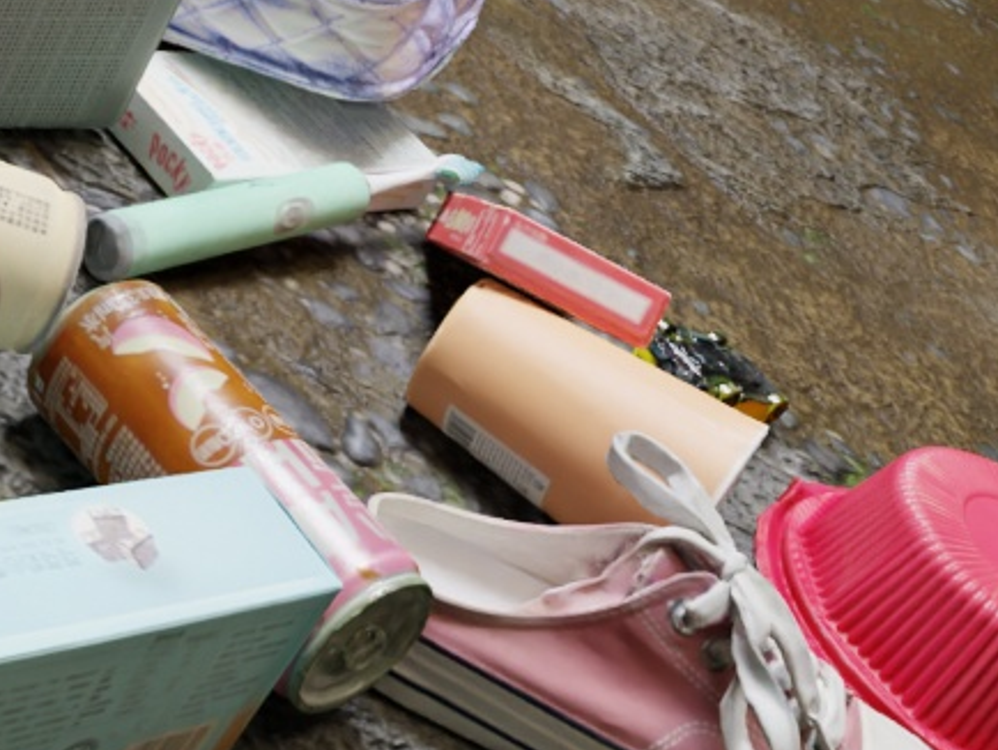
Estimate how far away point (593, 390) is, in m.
0.766
